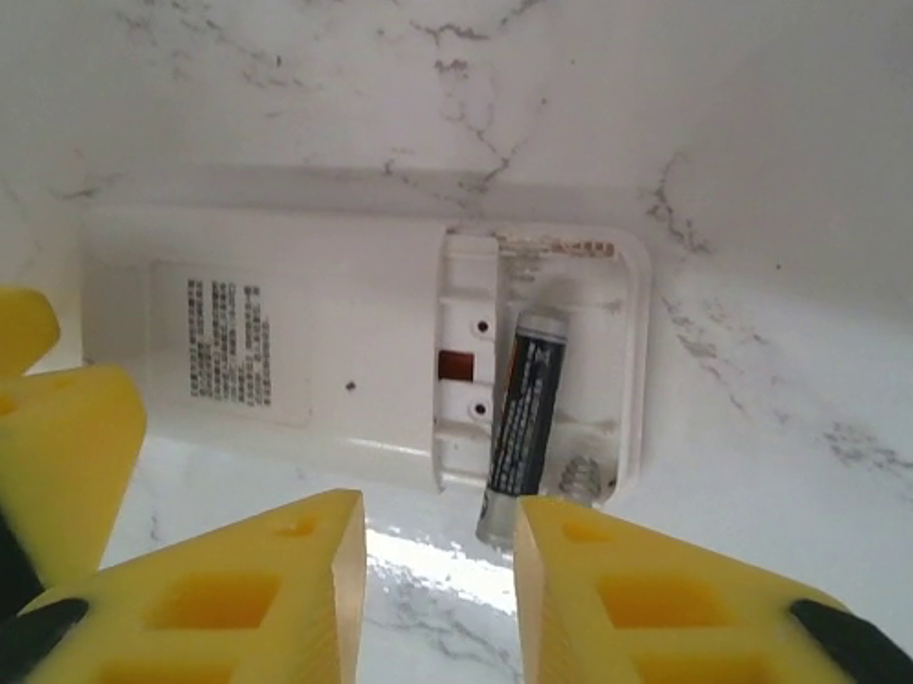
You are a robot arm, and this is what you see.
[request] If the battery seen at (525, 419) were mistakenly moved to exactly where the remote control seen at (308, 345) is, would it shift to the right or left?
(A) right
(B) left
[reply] B
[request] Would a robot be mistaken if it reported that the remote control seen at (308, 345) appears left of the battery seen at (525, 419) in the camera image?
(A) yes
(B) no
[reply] B
